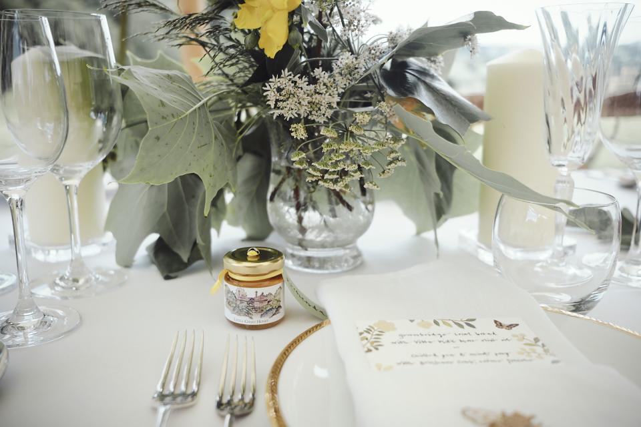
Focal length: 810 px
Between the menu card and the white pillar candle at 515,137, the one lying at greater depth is the white pillar candle.
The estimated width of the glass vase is 8.2 cm.
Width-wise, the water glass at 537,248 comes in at 8.3 cm.
